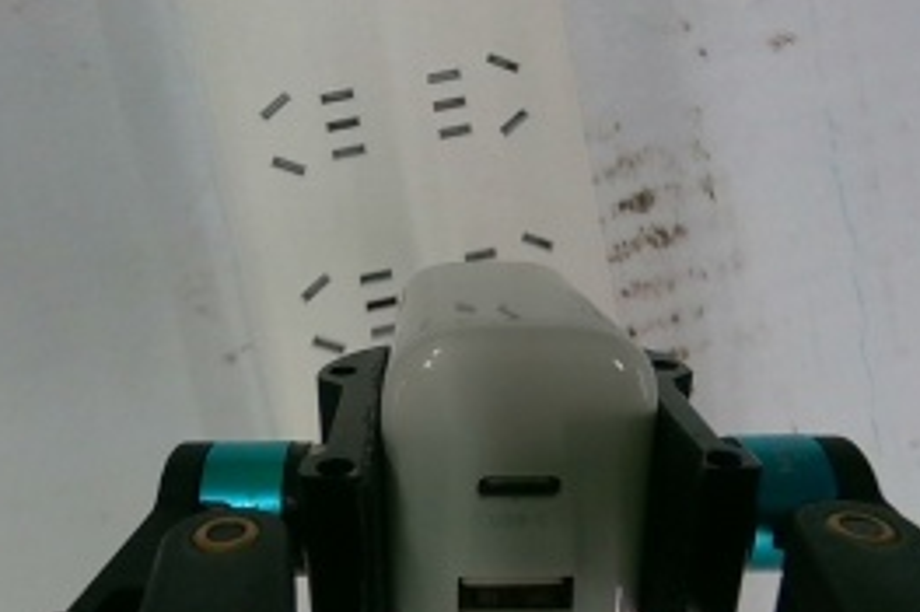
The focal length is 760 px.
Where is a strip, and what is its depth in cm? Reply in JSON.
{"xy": [400, 187], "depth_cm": 17.7}
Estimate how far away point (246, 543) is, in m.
0.07
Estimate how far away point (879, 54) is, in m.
0.21
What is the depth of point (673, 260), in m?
0.21
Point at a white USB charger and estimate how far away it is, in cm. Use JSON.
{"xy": [519, 519], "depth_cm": 8.8}
